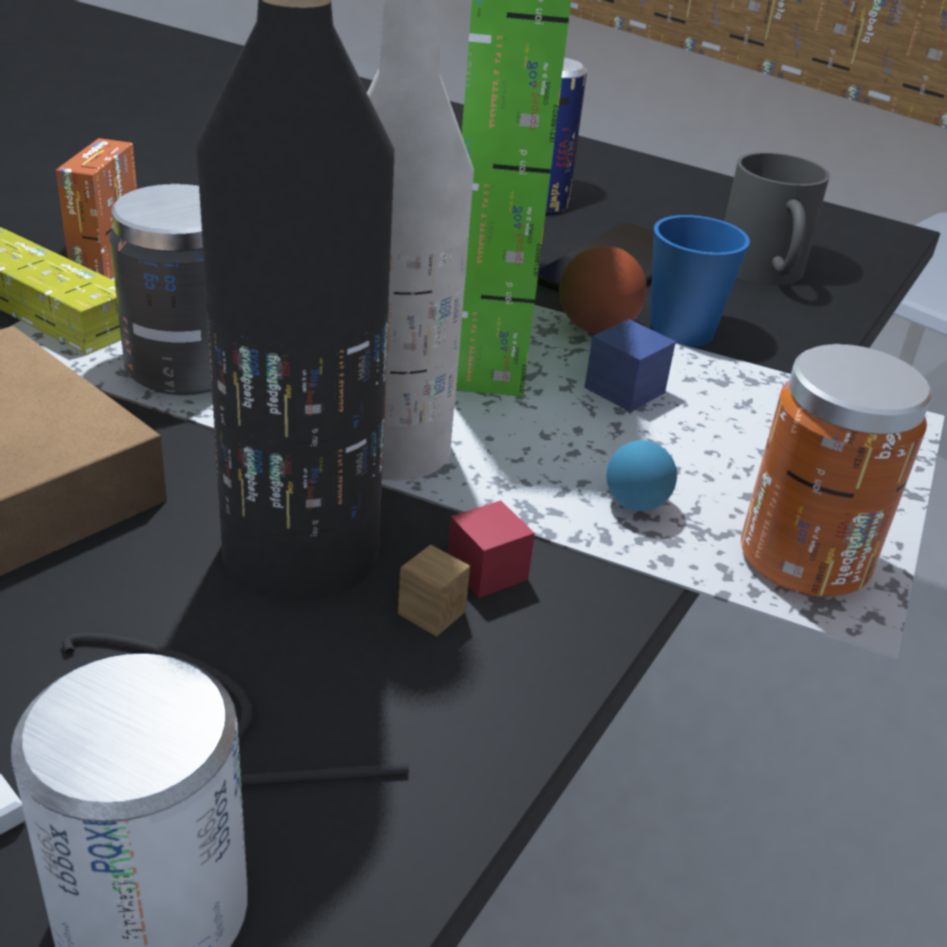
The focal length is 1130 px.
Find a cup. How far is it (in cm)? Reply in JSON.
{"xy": [693, 276], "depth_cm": 83.1}
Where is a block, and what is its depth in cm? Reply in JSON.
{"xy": [491, 546], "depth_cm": 60.0}
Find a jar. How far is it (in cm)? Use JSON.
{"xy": [834, 469], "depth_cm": 58.2}
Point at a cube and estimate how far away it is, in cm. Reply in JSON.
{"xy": [629, 365], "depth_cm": 76.8}
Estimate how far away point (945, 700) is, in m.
1.63
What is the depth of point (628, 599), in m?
0.62
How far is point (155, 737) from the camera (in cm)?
38.0
